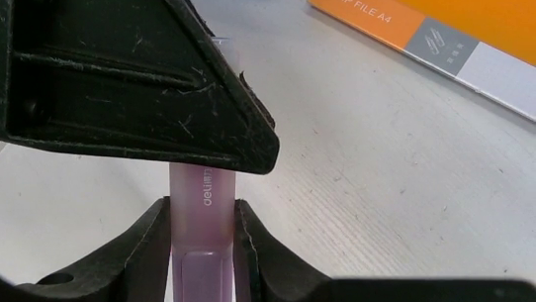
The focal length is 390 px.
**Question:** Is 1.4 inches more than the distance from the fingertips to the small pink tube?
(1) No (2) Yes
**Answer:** 2

